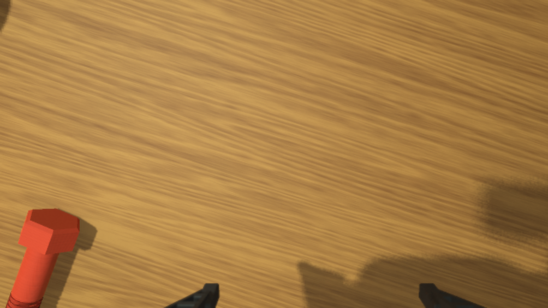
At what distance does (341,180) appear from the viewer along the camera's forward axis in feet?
0.832

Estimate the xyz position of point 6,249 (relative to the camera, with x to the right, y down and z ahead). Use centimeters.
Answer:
(-19.0, 6.8, 26.7)

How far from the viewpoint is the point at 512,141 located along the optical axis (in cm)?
24.7

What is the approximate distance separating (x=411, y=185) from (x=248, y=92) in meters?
0.126

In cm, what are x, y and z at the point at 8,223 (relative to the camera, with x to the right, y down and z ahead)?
(-18.7, 4.9, 26.4)

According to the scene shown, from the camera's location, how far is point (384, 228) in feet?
0.843

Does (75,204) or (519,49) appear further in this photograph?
(75,204)

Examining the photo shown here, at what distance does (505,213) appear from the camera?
25.3cm

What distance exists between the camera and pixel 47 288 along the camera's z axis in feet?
0.884

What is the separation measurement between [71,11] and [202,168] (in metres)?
0.133

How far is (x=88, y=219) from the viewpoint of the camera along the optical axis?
26.2cm

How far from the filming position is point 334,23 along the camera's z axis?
24.1 cm

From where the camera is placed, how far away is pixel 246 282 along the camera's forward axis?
26.5 cm

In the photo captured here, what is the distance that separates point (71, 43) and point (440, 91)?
24.4 cm

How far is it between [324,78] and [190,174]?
0.111 metres
